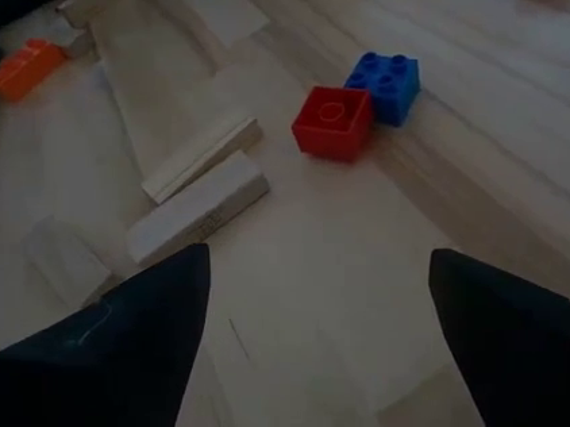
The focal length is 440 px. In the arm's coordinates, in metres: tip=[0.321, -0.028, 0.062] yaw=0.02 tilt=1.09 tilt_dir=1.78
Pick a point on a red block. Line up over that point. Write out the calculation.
Red block: at (331, 124)
Going straight down, the gripper lands at: (377, 359)
Gap right in the picture ≈ -0.005 m
Gap up in the picture ≈ 0.108 m
Picture right, in the arm's axes = (cos(yaw), sin(yaw)) = (cos(0.02), sin(0.02)) = (1.000, 0.020)
Picture up, in the arm's axes = (-sin(yaw), cos(yaw)) = (-0.020, 1.000)
Move = gap right × picture right + gap up × picture up = -0.005 × (1.000, 0.020) + 0.108 × (-0.020, 1.000) = (-0.007, 0.108) m
Target = tip + move = (0.321, -0.028) + (-0.007, 0.108) = (0.314, 0.080) m
Distance to move = √((-0.007)² + 0.108²) = 0.108 m
Lined up already (within 0.02 m)? 0.108 ≥ 0.02, so no
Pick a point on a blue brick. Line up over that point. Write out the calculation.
Blue brick: at (382, 74)
Going straight down, the gripper lands at: (377, 359)
Gap right in the picture ≈ 0.025 m
Gap up in the picture ≈ 0.136 m
Picture right, in the arm's axes = (cos(yaw), sin(yaw)) = (cos(0.02), sin(0.02)) = (1.000, 0.020)
Picture up, in the arm's axes = (-sin(yaw), cos(yaw)) = (-0.020, 1.000)
Move = gap right × picture right + gap up × picture up = 0.025 × (1.000, 0.020) + 0.136 × (-0.020, 1.000) = (0.022, 0.137) m
Target = tip + move = (0.321, -0.028) + (0.022, 0.137) = (0.343, 0.109) m
Distance to move = √(0.022² + 0.137²) = 0.139 m
Lined up already (within 0.02 m)? 0.139 ≥ 0.02, so no
